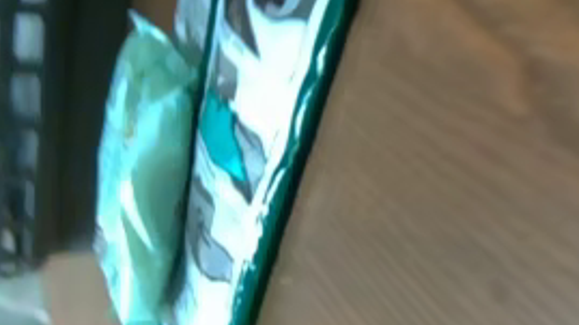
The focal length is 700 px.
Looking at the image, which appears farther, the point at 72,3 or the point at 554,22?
the point at 72,3

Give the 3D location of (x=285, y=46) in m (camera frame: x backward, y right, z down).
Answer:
(-0.220, 0.000, -0.035)

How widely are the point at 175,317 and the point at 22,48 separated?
20.5 cm

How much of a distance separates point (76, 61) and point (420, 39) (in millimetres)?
325

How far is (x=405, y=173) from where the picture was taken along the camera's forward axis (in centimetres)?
17.9

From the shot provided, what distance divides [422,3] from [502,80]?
0.037 metres

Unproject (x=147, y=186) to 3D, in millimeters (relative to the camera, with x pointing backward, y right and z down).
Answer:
(-292, -53, 10)

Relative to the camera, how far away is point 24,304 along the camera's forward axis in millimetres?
1057

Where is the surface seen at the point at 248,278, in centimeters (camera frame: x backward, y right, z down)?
(-25.4, -1.3, 4.1)

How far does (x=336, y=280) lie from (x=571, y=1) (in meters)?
0.115

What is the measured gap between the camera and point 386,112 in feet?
0.616

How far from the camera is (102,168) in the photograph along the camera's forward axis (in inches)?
13.51

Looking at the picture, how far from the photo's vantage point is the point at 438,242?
0.543 ft

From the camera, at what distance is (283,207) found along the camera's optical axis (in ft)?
0.803

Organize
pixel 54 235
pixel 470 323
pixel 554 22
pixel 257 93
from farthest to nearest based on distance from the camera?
pixel 54 235 > pixel 257 93 > pixel 470 323 > pixel 554 22

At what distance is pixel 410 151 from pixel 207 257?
120 mm

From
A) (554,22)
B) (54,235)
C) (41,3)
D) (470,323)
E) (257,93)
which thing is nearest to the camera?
(554,22)

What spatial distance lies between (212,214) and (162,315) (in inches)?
3.12

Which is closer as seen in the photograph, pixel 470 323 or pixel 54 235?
pixel 470 323

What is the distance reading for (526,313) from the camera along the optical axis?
13.7 centimetres

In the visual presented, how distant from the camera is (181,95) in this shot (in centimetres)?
27.7

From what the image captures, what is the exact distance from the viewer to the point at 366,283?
0.195 metres
